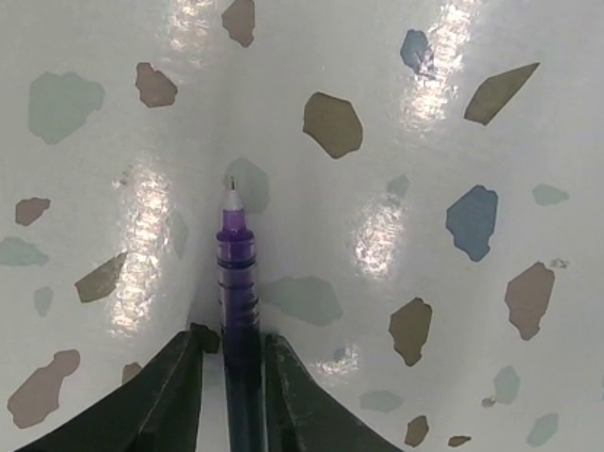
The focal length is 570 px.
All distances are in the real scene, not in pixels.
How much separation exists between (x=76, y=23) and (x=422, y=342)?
4.53 inches

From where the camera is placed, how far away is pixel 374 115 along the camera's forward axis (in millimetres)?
134

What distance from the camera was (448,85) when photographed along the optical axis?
132 millimetres

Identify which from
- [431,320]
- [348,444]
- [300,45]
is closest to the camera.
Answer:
[348,444]

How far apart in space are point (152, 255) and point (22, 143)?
41 mm

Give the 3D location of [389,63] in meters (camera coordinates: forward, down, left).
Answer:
(0.130, -0.036, -0.019)

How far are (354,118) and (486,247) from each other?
0.05 meters

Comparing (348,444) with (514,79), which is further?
(514,79)

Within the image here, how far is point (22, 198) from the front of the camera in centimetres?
13.6

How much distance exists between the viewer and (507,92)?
0.13 meters

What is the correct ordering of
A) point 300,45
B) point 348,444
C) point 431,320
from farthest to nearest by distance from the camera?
point 431,320
point 300,45
point 348,444

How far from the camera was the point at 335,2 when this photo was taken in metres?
0.13

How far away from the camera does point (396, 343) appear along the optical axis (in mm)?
151

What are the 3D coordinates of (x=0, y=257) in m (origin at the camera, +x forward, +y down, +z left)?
(0.140, 0.008, 0.078)

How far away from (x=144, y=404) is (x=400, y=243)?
0.08 metres

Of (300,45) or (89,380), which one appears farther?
(89,380)

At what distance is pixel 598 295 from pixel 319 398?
0.09 m

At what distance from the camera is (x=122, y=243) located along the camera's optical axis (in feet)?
0.46

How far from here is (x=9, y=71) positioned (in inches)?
5.03

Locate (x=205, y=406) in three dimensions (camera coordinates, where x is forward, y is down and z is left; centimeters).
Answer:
(15.5, 5.0, 2.7)

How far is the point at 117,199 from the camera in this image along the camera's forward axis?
13.7cm

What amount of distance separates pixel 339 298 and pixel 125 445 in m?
0.08
